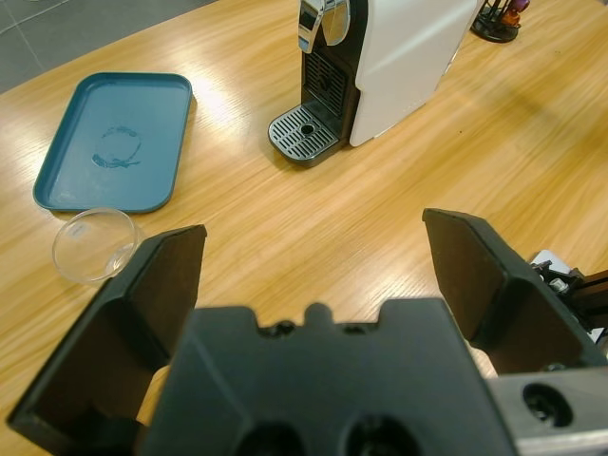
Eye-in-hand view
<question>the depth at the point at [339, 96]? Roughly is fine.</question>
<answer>About 34 cm</answer>
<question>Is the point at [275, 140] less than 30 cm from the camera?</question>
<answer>No</answer>
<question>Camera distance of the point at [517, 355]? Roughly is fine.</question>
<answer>About 7 cm</answer>
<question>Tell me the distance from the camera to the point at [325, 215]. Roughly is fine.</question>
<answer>About 37 cm</answer>
